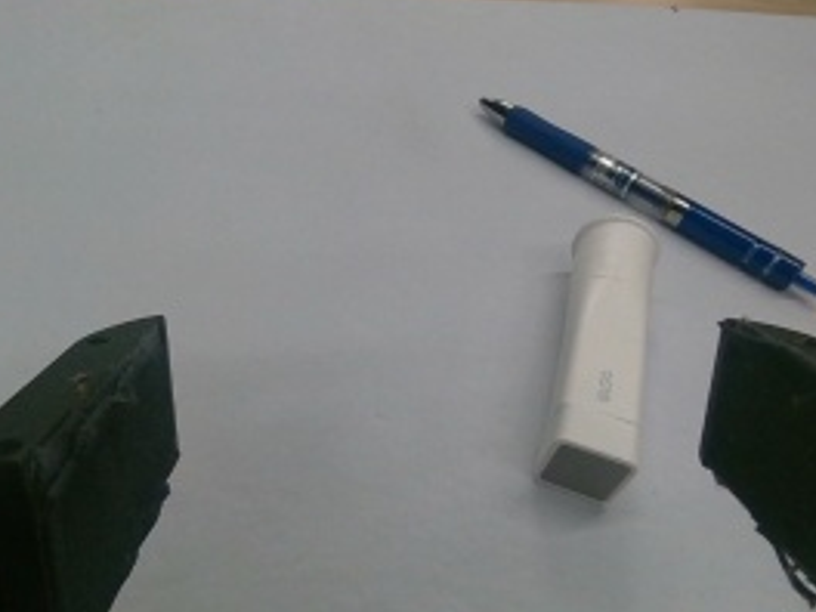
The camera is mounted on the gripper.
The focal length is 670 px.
> Looking at a transparency of this image from the side where it reads correctly, is the white capped tube located at (604,350) to the right or left?
right
> Would rotating the camera to the left push the white capped tube located at (604,350) further from the centre of view?
yes
> If a horizontal line swept up the image from its bottom edge, which would it touch first, the white capped tube located at (604,350) or the blue pen located at (659,205)?
the white capped tube
